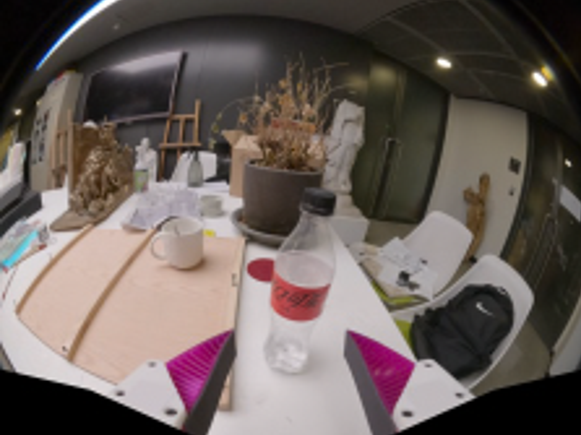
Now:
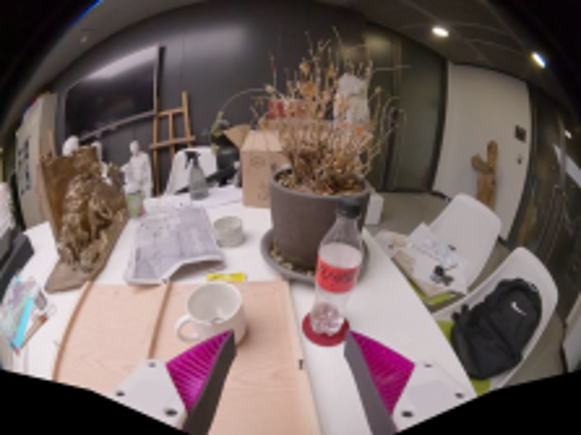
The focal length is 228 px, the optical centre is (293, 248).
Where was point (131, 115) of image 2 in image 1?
[147, 113]
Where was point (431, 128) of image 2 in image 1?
[426, 161]
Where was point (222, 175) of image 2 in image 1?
[219, 178]
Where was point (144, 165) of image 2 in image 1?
[151, 161]
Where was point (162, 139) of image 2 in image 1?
[172, 140]
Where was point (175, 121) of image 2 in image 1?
[186, 125]
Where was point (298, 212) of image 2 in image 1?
[258, 182]
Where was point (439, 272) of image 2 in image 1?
[404, 277]
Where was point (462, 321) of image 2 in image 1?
[421, 319]
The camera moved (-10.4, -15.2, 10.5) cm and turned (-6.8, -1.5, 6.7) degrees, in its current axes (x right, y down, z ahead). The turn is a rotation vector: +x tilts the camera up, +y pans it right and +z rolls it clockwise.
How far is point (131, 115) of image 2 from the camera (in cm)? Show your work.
In image 1: (147, 113)
Lens distortion: too large to triangulate
Depth ≈ 157.1 cm
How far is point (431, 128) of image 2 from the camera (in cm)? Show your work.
In image 1: (426, 161)
Lens distortion: too large to triangulate
Depth ≈ 270.1 cm
